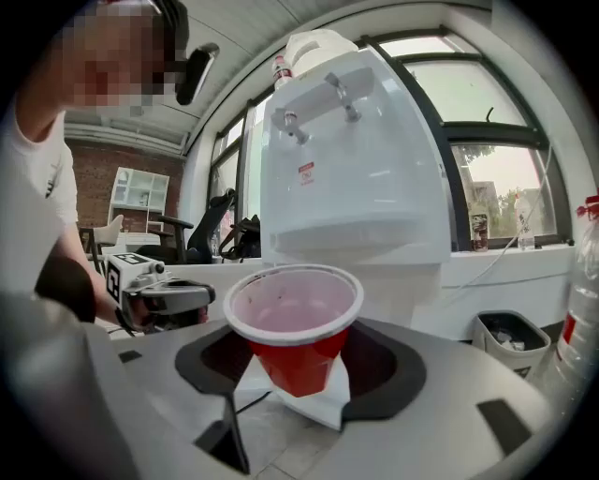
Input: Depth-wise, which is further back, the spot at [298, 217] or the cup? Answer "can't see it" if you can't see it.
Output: The spot at [298, 217]
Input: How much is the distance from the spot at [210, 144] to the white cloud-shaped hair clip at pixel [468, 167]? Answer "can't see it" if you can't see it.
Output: can't see it
